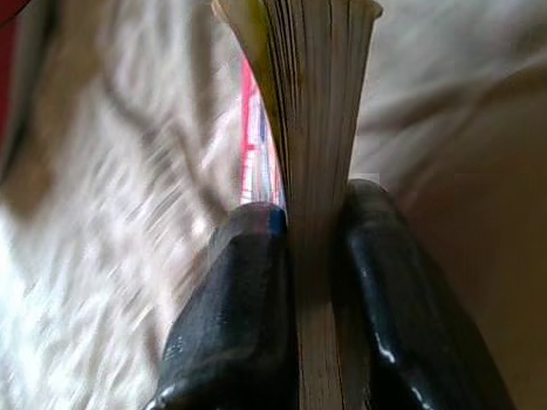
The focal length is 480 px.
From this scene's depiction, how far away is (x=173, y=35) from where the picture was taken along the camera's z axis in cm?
36.2

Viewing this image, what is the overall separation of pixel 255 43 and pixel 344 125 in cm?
2.0

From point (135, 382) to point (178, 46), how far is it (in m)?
0.271

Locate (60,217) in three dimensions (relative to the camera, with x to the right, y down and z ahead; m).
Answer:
(-0.244, 0.015, 0.547)

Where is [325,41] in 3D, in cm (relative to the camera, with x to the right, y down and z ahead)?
(0.9, -2.7, 7.9)

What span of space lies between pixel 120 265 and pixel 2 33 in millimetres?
283

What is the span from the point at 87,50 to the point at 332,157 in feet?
1.569

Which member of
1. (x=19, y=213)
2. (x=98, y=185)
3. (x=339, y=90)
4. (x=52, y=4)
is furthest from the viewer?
(x=19, y=213)

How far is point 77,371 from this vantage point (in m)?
0.491

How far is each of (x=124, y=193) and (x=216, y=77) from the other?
0.155 meters

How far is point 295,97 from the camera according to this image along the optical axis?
0.078 m

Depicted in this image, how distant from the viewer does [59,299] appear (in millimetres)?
542

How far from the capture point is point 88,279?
1.564 ft

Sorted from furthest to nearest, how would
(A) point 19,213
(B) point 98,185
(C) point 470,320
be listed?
(A) point 19,213 > (B) point 98,185 > (C) point 470,320

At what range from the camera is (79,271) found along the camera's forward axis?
0.497 metres

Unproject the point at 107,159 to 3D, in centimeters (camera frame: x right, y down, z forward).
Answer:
(-15.6, -4.2, 44.9)

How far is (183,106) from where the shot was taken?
0.348 metres

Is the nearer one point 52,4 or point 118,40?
point 118,40

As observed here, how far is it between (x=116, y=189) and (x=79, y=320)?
0.161 metres

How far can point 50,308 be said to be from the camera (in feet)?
1.847

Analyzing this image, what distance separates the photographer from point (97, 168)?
1.528 feet

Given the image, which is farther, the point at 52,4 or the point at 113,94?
the point at 52,4

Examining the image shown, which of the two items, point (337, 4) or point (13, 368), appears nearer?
point (337, 4)
